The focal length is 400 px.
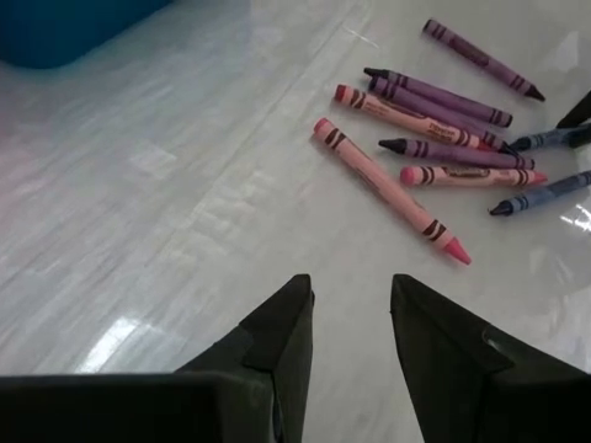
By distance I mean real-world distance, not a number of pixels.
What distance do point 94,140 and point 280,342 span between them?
0.405 ft

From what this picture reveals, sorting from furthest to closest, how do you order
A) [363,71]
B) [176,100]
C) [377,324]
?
[363,71] > [176,100] > [377,324]

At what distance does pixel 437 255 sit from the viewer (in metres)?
0.175

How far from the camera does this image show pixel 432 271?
0.170m

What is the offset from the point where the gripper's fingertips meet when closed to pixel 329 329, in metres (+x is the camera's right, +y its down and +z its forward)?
(-0.003, 0.019, 0.036)

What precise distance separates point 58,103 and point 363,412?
16.0cm

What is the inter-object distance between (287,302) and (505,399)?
0.157 ft

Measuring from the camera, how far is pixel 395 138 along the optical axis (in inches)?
7.98

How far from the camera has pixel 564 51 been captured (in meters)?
0.312

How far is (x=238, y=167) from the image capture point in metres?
0.168

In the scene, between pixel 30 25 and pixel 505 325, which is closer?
pixel 30 25

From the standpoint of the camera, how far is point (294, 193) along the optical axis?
17.0cm

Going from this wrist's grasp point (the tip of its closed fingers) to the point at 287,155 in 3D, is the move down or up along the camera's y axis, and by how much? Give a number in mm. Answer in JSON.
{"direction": "up", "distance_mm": 50}

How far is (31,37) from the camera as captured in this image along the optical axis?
149 millimetres

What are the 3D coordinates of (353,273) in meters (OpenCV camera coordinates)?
(0.024, 0.021, 0.159)

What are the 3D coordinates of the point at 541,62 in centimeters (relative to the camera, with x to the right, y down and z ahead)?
(18.6, -12.0, 29.1)

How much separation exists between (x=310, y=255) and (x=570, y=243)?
14.8 centimetres

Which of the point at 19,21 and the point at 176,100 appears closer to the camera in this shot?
the point at 19,21

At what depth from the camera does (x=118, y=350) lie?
0.122m

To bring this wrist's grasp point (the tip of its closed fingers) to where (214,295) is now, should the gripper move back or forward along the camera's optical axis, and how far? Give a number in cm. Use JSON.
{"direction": "forward", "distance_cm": 3.0}

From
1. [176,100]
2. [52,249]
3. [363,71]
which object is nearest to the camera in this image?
[52,249]

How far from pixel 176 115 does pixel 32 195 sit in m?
0.063

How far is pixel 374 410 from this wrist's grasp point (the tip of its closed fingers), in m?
0.053

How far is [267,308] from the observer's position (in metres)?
0.084

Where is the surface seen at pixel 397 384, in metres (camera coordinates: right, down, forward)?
(0.037, 0.059, 0.142)

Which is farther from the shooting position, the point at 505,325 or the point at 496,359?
the point at 505,325

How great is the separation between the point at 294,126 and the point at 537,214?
138 mm
